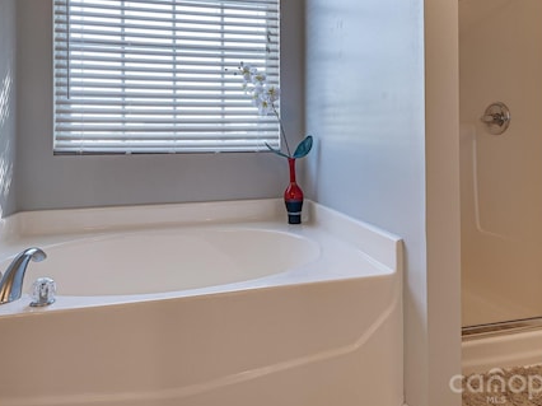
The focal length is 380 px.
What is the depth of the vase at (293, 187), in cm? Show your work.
Opposite edges: (293, 158), (293, 224)
Physical size ≈ 35.6 cm
Size in pixels = 224 - 158 = 66 px
Depth = focal length × physical size / size in pixels = 380 × 35.6 / 66 = 205.0 cm
